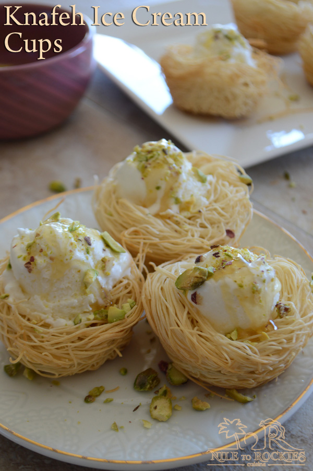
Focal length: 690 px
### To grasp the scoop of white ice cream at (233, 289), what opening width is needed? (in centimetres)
~3.8 cm.

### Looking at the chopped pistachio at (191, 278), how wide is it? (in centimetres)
~0.9 cm.

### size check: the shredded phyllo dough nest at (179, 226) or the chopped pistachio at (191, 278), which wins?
The shredded phyllo dough nest.

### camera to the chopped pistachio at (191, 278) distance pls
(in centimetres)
~28.7 cm.

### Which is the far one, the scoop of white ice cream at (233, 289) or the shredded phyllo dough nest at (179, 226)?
The shredded phyllo dough nest.

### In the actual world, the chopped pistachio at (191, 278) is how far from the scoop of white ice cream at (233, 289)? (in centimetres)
~1.8 cm.

